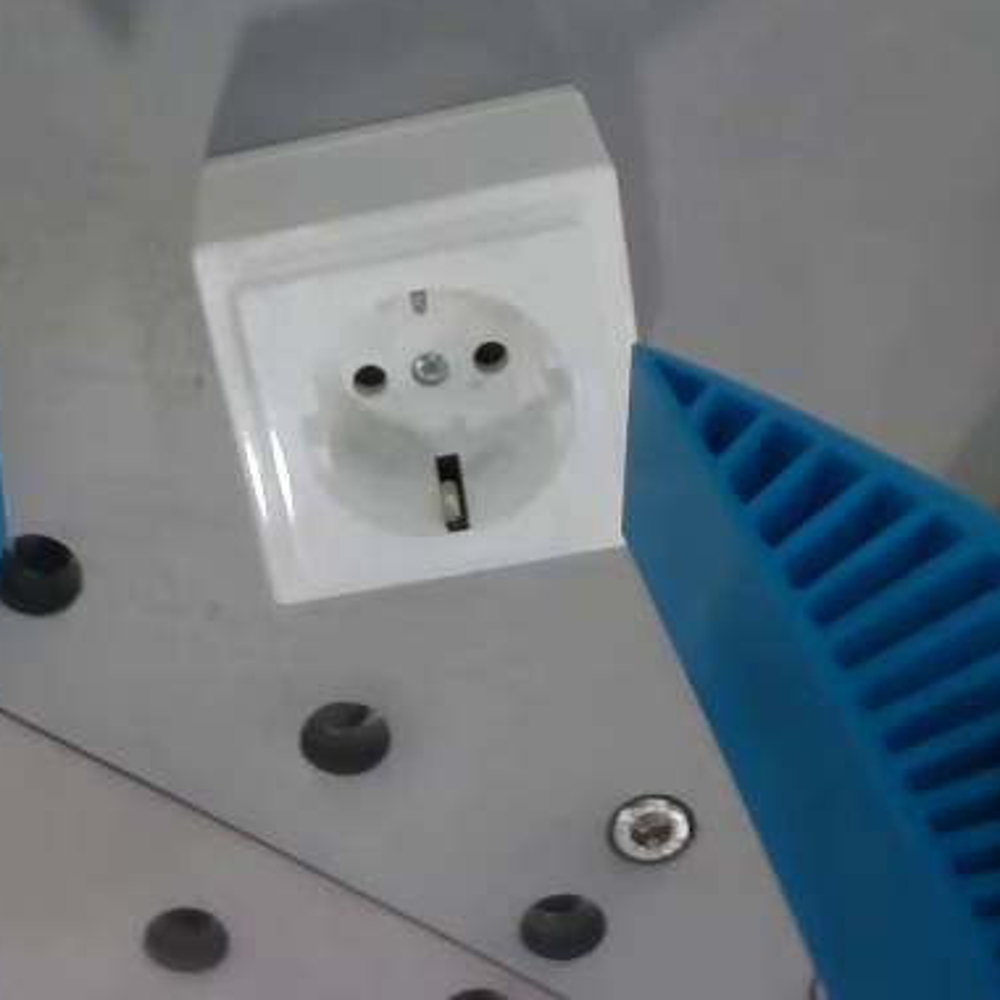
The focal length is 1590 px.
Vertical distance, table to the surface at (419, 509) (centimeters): 4.5
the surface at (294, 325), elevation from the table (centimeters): 5.0
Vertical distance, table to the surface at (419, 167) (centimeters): 2.8
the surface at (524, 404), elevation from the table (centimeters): 3.8
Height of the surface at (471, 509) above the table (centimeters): 4.6
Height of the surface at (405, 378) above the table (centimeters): 3.5
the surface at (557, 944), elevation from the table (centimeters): 0.0
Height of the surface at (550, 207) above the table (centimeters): 4.7
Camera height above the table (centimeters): 26.1
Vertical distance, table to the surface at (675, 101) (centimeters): 0.0
